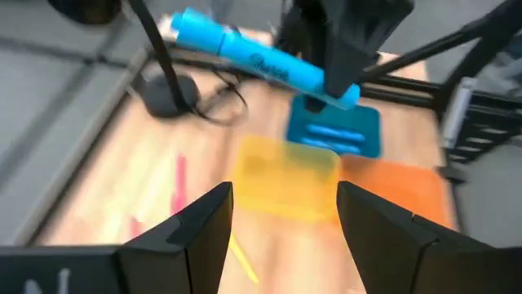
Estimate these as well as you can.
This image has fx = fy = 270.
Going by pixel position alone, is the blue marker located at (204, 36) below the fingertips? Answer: no
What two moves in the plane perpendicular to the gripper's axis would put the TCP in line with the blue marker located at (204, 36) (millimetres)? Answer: 42 mm left and 64 mm up
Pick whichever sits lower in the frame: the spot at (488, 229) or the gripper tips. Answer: the spot at (488, 229)
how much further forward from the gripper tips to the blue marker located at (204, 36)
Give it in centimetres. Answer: 5.9 cm
